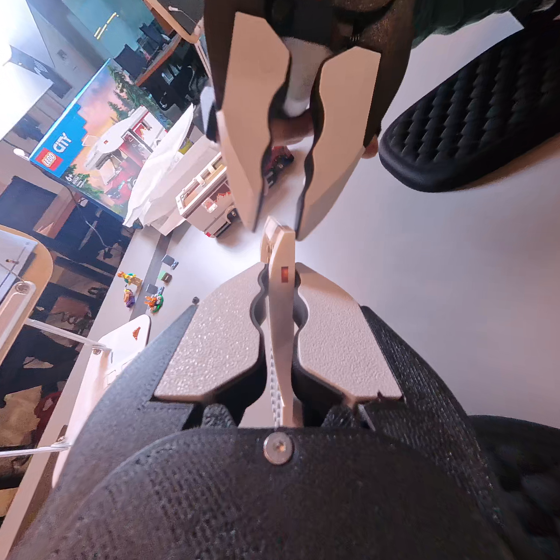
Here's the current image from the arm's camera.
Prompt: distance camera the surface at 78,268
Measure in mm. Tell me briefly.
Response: The surface at 78,268 is at a depth of 1704 millimeters.

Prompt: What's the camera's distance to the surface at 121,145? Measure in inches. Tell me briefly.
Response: Seen from the camera, the surface at 121,145 lies at a depth of 21.3 inches.

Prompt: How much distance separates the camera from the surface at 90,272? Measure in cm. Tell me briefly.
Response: The distance from the camera to the surface at 90,272 is 173.6 centimeters.

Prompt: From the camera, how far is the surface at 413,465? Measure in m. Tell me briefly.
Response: The surface at 413,465 lies at roughly 0.047 meters from the camera.

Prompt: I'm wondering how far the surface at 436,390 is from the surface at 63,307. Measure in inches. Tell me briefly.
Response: The estimated distance from the surface at 436,390 to the surface at 63,307 is 84.8 inches.

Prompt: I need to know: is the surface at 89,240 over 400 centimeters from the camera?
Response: Nope

